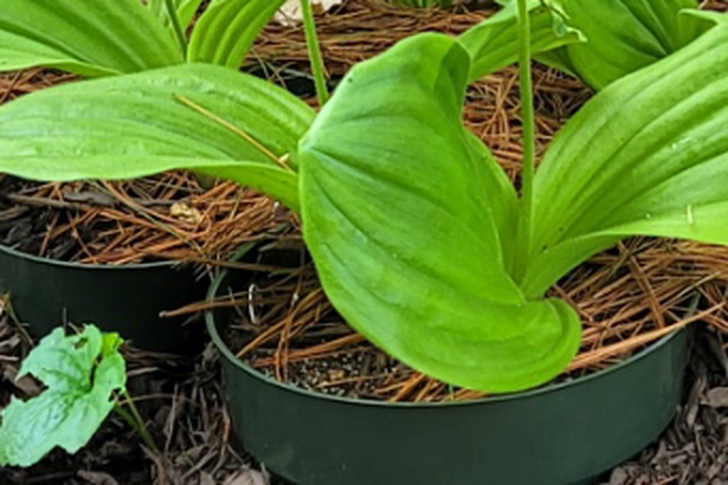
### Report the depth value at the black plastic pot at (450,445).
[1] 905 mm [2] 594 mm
[1] 905 mm

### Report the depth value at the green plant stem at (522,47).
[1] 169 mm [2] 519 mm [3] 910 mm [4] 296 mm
[3] 910 mm

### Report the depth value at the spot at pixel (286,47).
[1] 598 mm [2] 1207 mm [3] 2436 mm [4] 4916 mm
[2] 1207 mm

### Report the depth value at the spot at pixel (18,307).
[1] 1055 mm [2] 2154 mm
[1] 1055 mm

